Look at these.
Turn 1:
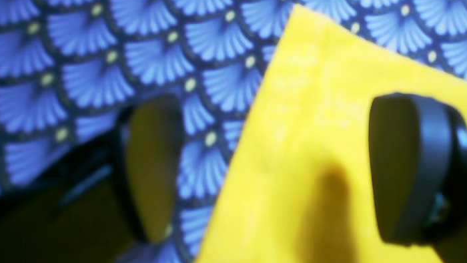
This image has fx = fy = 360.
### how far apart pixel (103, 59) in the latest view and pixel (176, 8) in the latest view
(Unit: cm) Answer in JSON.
{"answer_cm": 4.1}

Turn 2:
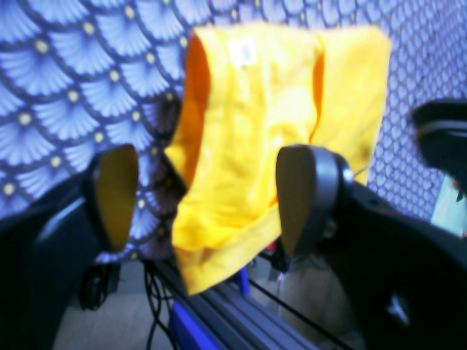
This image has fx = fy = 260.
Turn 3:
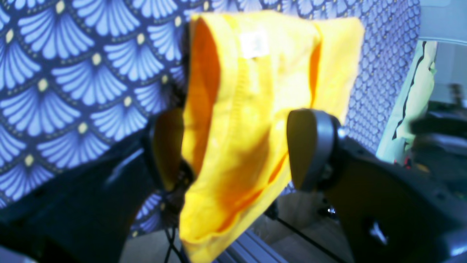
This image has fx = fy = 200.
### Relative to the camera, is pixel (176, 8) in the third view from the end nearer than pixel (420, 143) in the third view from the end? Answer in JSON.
{"answer": false}

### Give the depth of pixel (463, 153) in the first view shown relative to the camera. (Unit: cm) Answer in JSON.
{"answer_cm": 7.1}

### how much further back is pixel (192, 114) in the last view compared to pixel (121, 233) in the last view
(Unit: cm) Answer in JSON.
{"answer_cm": 7.7}

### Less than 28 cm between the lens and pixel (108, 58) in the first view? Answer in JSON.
{"answer": true}

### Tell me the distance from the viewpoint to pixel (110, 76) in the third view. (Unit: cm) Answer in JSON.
{"answer_cm": 11.7}

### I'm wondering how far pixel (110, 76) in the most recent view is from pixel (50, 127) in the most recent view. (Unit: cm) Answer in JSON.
{"answer_cm": 4.2}

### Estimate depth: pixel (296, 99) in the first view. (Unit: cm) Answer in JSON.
{"answer_cm": 15.8}

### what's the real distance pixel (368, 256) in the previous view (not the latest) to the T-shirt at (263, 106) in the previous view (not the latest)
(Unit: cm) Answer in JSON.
{"answer_cm": 9.9}

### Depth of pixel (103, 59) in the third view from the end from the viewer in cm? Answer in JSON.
{"answer_cm": 17.4}

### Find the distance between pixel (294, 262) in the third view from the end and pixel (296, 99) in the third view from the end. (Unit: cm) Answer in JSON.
{"answer_cm": 6.8}

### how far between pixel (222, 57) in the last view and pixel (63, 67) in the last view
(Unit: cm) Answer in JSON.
{"answer_cm": 8.5}

